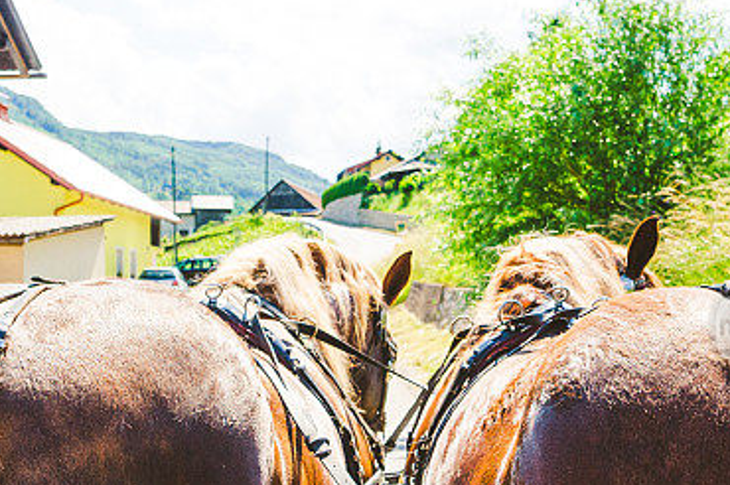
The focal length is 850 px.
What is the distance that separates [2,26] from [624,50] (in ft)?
38.1

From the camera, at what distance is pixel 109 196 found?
31736 mm

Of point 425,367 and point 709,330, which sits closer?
point 709,330

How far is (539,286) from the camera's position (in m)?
2.74

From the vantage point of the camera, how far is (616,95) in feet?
36.3

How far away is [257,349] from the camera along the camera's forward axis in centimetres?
230

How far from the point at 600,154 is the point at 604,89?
2.67 feet

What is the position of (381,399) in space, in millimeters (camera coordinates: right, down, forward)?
(78, 718, 3804)

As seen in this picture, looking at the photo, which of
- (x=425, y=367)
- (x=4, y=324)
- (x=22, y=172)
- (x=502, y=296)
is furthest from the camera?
(x=22, y=172)

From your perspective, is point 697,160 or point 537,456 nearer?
point 537,456

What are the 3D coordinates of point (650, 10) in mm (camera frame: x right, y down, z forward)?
(3677, -2945, 11295)

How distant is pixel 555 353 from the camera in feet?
5.24

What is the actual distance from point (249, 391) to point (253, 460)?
0.51ft

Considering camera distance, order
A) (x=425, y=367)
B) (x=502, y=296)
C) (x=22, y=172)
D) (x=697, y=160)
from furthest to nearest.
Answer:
(x=22, y=172) → (x=425, y=367) → (x=697, y=160) → (x=502, y=296)

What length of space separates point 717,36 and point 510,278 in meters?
9.78

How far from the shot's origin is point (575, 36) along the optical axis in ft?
37.9

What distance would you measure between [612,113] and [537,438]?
1009 centimetres

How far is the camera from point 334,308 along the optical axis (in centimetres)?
338

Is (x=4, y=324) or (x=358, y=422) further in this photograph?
(x=358, y=422)

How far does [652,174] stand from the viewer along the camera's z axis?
10724 millimetres

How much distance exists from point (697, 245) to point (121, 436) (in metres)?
6.50

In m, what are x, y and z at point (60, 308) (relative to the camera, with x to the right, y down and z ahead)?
(-0.63, 0.14, 1.75)

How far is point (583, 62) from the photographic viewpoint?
37.4 feet
